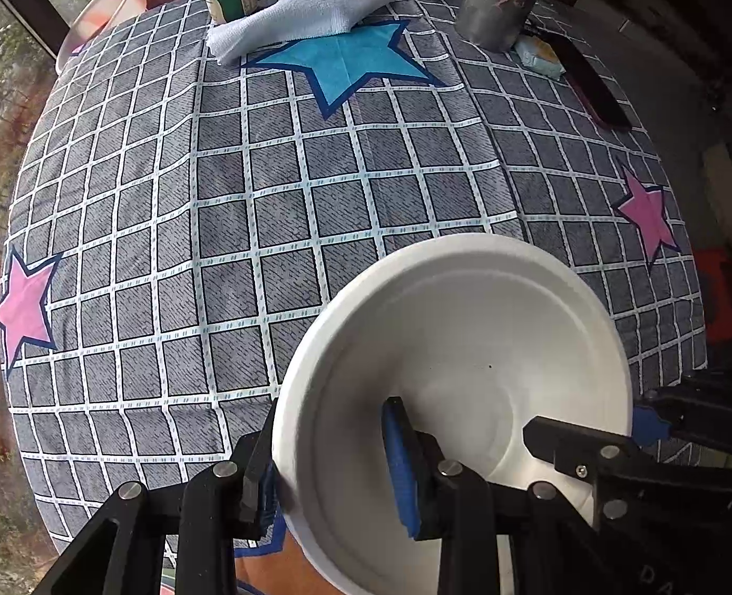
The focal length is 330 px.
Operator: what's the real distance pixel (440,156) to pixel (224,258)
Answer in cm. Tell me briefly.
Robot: The distance from pixel (440,156) to pixel (224,258) is 21.3 cm.
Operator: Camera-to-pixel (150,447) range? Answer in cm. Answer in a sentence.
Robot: In this image, the depth of pixel (150,447) is roughly 21.6 cm.
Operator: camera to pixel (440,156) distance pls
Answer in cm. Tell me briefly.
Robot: The camera depth at pixel (440,156) is 28.1 cm.
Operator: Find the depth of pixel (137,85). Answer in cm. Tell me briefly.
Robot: The camera is separated from pixel (137,85) by 27.2 cm.
